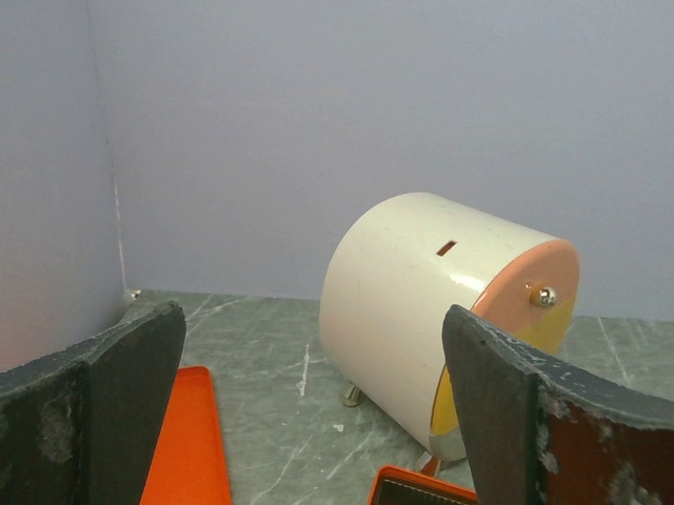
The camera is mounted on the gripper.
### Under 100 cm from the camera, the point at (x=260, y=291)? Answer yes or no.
yes

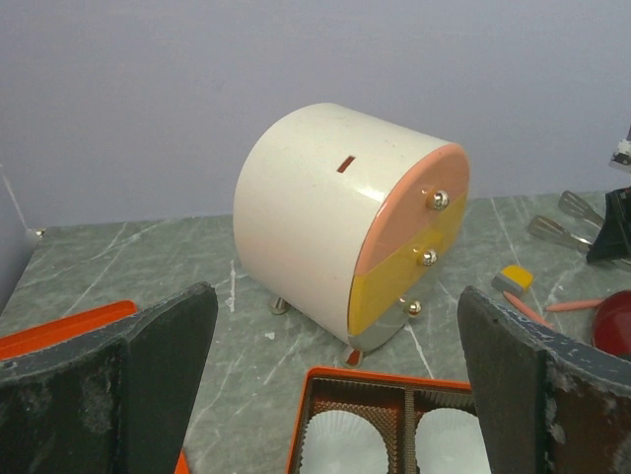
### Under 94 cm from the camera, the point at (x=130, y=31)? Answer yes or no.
yes

